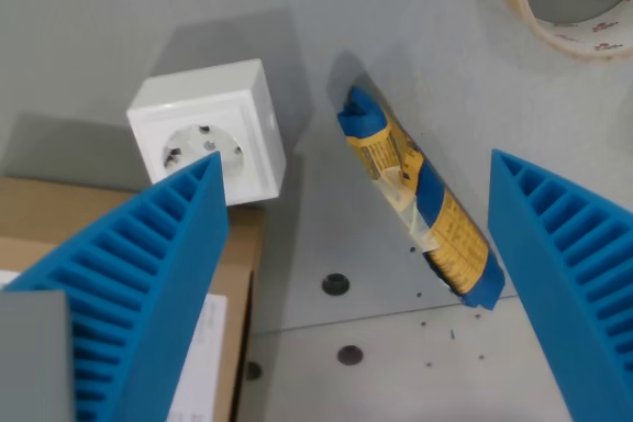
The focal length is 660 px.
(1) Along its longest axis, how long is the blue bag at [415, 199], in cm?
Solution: 15.2 centimetres
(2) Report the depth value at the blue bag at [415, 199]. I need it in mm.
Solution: 357 millimetres
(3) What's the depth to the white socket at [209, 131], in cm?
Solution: 33.4 centimetres
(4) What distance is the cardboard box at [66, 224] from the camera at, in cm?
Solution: 35.1 centimetres
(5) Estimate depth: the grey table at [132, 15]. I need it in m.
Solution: 0.340 metres
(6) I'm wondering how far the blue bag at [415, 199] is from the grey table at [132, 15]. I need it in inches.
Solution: 6.9 inches
